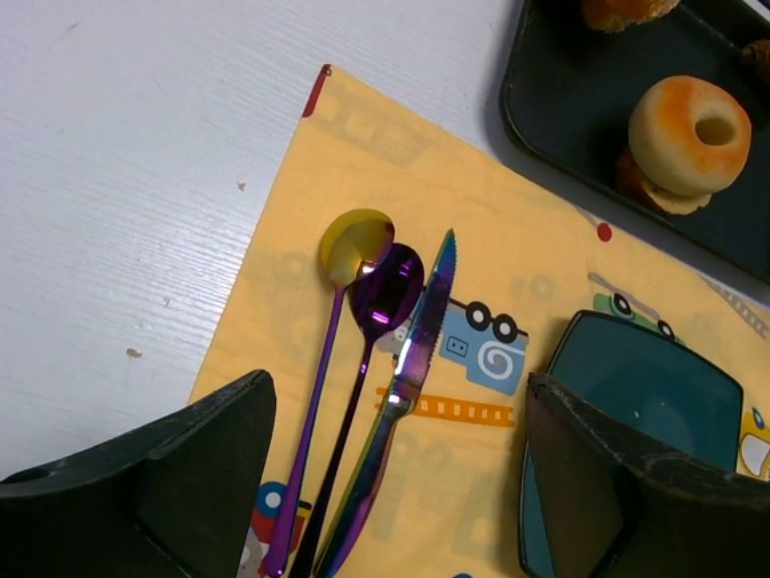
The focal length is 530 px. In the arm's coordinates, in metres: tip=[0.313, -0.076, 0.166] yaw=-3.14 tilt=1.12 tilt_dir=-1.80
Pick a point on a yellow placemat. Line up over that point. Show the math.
Yellow placemat: at (478, 461)
Going straight down, the gripper lands at: (286, 401)
Error right in the image ≈ 0.119 m
Error up in the image ≈ -0.033 m
Image right, in the arm's axes = (cos(yaw), sin(yaw)) = (cos(-3.14), sin(-3.14)) = (-1.000, -0.002)
Image up, in the arm's axes = (-sin(yaw), cos(yaw)) = (0.002, -1.000)
Move = error right · image right + error up · image up = 0.119 · (-1.000, -0.002) + (-0.033) · (0.002, -1.000) = (-0.119, 0.033) m
Target = tip + move = (0.313, -0.076) + (-0.119, 0.033) = (0.194, -0.043) m
Length of the move = √((-0.119)² + 0.033²) = 0.123 m
Lined up to begin with (within 0.02 m)? 0.123 ≥ 0.02, so no
